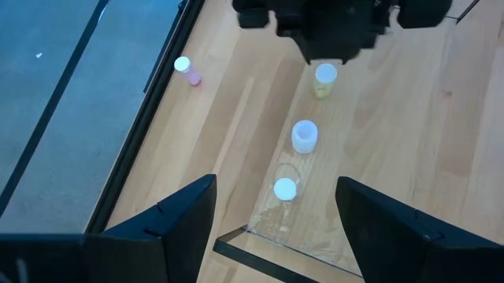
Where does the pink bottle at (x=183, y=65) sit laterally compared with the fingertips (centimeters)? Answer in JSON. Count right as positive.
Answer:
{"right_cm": -13}
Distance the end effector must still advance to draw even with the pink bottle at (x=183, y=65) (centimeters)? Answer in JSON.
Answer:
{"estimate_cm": 34}
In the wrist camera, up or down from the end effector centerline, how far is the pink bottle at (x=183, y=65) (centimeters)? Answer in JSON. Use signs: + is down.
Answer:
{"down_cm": -3}
